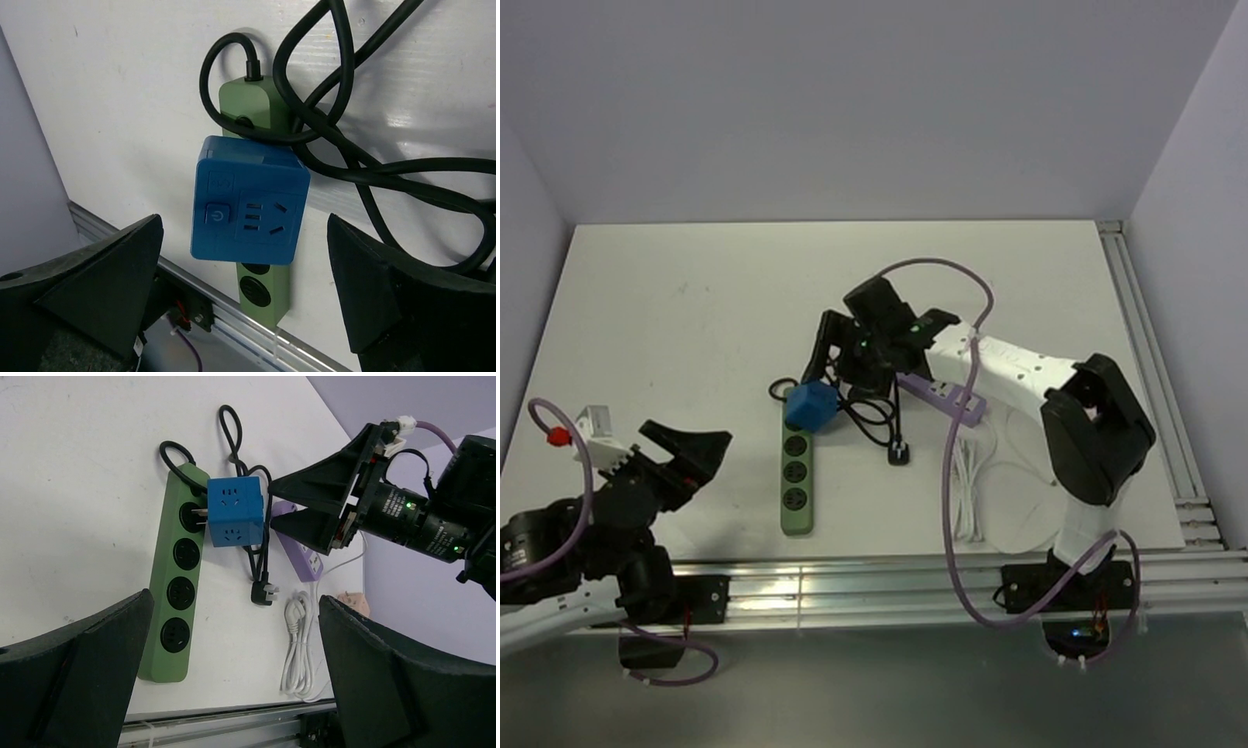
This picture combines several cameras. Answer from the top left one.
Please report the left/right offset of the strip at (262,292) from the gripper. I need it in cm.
right: 1.3 cm
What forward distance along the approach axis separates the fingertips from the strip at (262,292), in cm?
2.7 cm
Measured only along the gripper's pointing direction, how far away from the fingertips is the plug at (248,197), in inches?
0.6 in
